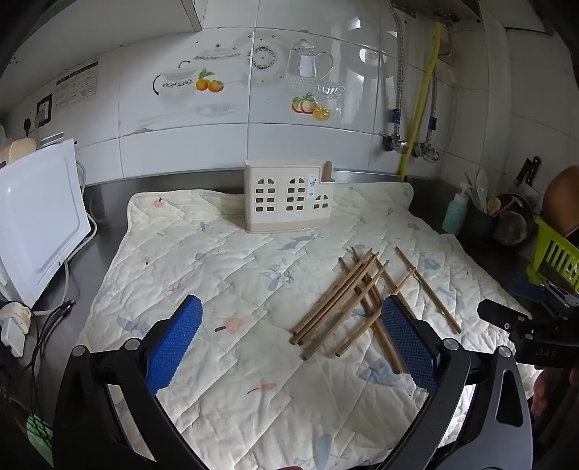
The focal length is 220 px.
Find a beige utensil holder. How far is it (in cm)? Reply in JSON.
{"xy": [288, 195], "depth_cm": 43.8}
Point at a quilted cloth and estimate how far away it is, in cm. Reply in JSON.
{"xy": [248, 405], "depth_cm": 16.5}
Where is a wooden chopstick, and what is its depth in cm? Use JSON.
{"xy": [433, 296], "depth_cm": 30.4}
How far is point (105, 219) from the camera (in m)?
0.449
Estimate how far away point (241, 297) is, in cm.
29.8
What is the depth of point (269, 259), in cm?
38.4
